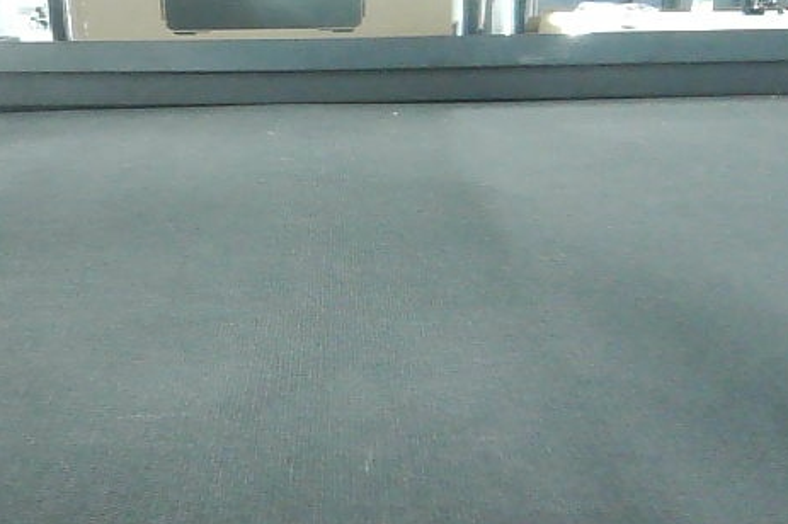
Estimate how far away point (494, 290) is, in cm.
49.7
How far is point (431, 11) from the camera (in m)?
1.040
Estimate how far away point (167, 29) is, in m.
1.045
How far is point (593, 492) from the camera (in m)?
0.313
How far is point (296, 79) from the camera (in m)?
1.062
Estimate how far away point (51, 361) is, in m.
0.419
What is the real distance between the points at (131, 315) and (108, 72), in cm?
69.7
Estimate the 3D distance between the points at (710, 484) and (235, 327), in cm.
24.5
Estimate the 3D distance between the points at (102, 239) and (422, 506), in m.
0.377
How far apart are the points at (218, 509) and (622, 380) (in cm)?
20.2
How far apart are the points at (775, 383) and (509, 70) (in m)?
0.745
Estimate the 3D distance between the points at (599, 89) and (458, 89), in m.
0.176
